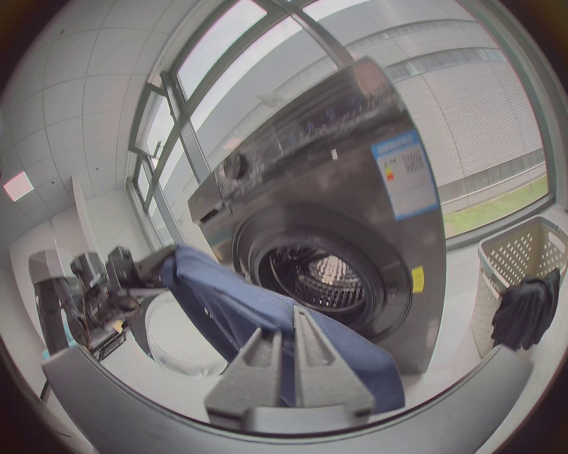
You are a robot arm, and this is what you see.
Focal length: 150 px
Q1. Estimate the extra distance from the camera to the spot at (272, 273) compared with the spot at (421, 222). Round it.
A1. 31cm.

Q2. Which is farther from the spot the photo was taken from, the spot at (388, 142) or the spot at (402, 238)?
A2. The spot at (402, 238).

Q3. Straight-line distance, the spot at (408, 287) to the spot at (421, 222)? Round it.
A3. 13cm.

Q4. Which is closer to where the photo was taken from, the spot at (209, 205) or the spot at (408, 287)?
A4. The spot at (408, 287).

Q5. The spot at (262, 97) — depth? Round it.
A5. 93cm.

